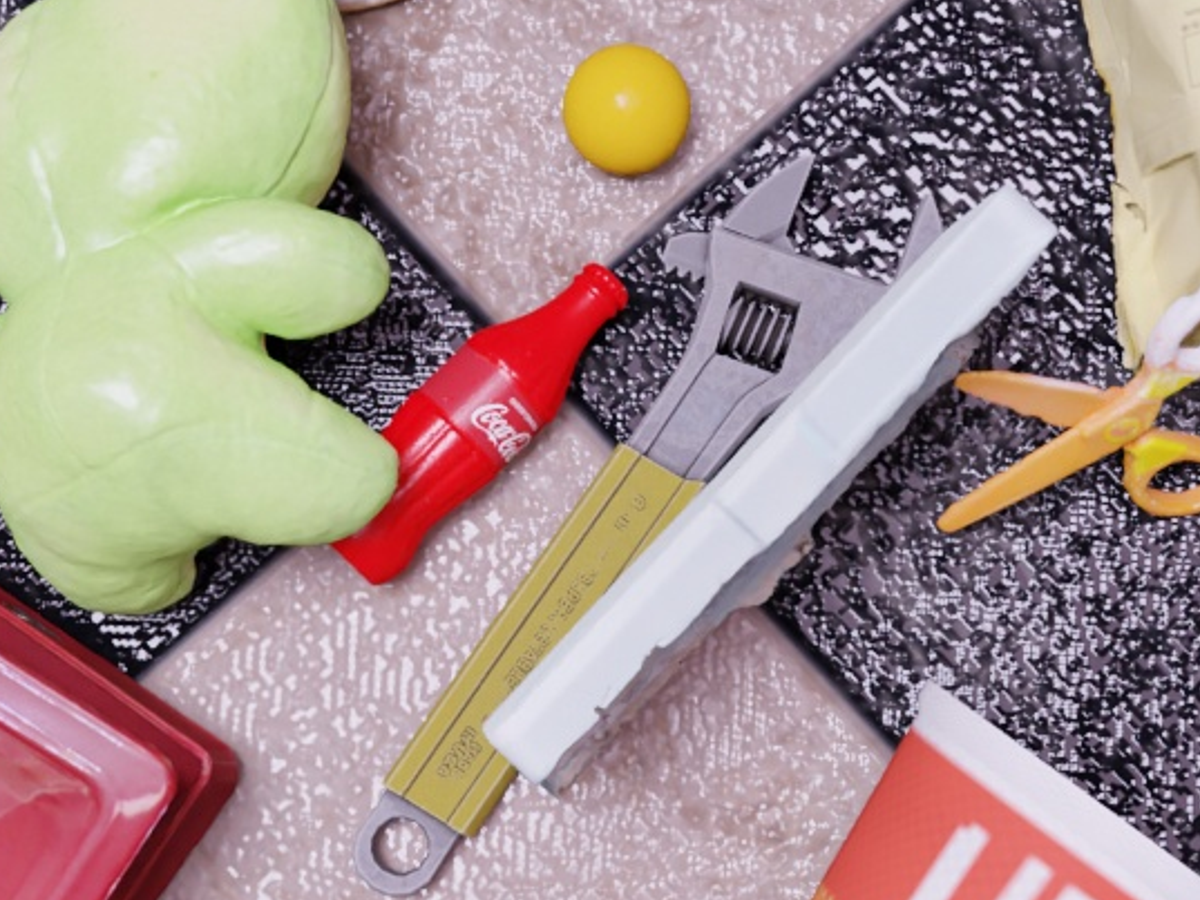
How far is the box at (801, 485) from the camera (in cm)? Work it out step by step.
Edge pixels: (1038, 213), (521, 773)
Real span ≈ 21.3 cm
Span in pixels = sqrt((1038 - 521)^2 + (773 - 213)^2) = 762 px
Focal length ≈ 2050 px
Distance from the camera = focal length * real span / span in pixels = 2050 * 21.3 / 762 = 57.3 cm
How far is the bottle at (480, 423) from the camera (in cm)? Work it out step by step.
Edge pixels: (613, 273), (338, 552)
Real span ≈ 12.0 cm
Span in pixels = sqrt((613 - 338)^2 + (552 - 273)^2) = 392 px
Distance from the camera = focal length * real span / span in pixels = 2050 * 12.0 / 392 = 62.8 cm
